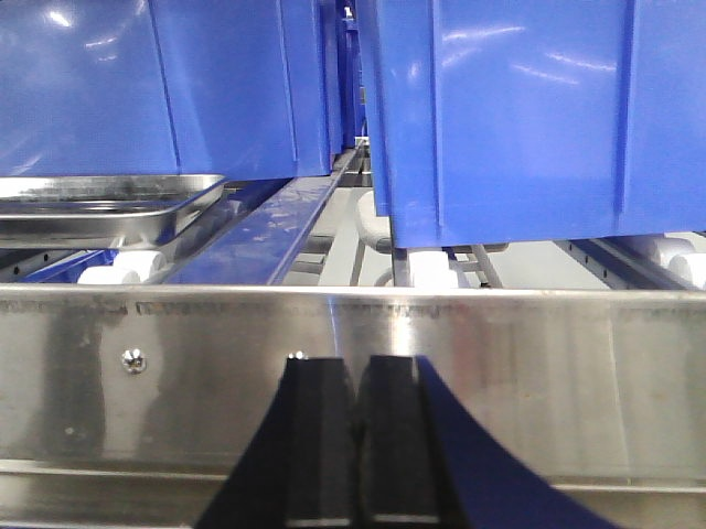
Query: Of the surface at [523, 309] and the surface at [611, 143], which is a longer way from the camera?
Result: It's the surface at [611, 143].
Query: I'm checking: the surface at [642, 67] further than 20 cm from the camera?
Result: yes
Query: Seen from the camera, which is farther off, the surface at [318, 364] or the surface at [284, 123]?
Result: My answer is the surface at [284, 123].
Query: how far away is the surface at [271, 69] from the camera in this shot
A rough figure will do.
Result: Roughly 46 cm from the viewpoint.
